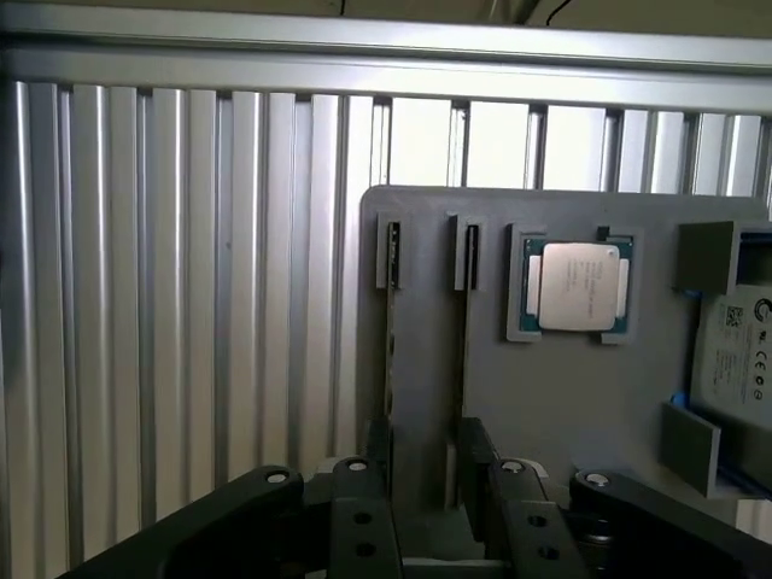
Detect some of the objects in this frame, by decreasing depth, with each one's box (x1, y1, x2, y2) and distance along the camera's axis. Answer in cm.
1. gray plastic tray: [357, 187, 766, 521], 24.6 cm
2. silver computer processor: [538, 242, 620, 331], 22.7 cm

